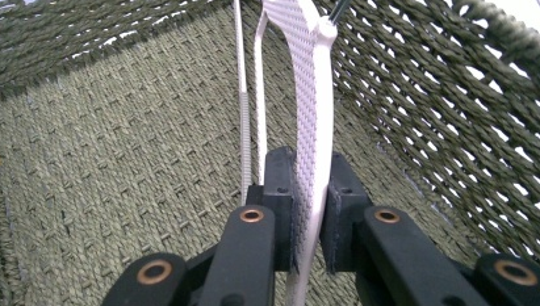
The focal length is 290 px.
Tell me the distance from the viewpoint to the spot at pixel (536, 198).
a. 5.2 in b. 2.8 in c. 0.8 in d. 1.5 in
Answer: a.
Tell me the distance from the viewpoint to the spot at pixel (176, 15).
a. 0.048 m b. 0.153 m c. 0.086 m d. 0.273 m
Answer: d.
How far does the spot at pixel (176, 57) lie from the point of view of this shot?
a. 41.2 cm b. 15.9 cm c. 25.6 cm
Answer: c.
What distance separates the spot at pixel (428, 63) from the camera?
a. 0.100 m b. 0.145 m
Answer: b.
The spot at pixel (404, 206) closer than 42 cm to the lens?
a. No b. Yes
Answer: b.
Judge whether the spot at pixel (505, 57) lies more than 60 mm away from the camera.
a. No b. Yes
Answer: b.
